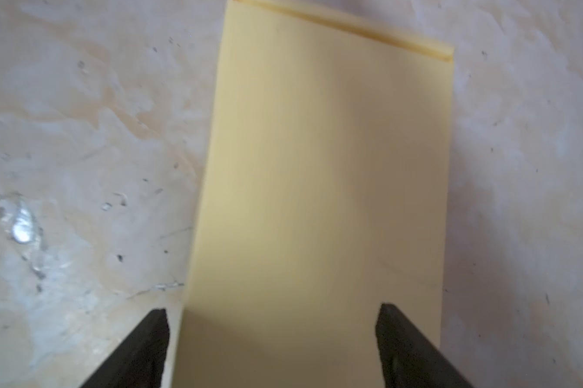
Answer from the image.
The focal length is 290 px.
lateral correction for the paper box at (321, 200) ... Right: 2.1 cm
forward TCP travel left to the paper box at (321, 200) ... 3.1 cm
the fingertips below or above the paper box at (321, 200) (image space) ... Below
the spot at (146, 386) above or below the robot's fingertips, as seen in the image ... Below
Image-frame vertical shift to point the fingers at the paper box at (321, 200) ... Up
